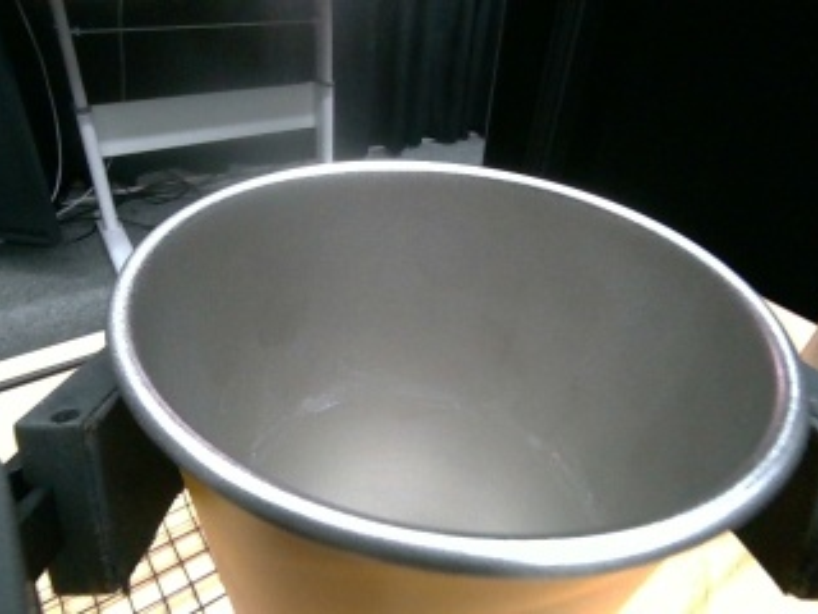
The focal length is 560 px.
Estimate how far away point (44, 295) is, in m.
1.503
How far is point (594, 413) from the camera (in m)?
0.108
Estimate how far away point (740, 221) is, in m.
1.112
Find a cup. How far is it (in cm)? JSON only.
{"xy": [456, 385], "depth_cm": 13.9}
